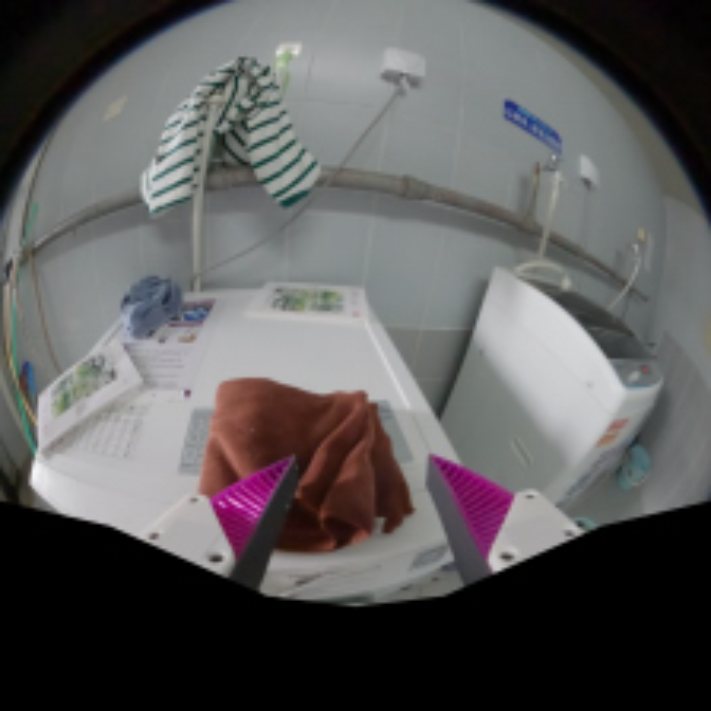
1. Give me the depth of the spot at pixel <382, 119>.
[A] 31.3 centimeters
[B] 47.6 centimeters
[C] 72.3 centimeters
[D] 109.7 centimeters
B
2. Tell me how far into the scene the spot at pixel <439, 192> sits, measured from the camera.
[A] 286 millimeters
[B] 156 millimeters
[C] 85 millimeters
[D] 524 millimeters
D
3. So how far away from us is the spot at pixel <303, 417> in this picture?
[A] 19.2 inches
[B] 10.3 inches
B
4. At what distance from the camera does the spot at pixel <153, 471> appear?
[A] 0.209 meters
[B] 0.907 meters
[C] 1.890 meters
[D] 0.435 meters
A
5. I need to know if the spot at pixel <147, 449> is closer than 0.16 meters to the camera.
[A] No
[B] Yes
A
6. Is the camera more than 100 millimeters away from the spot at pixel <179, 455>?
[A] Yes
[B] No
A
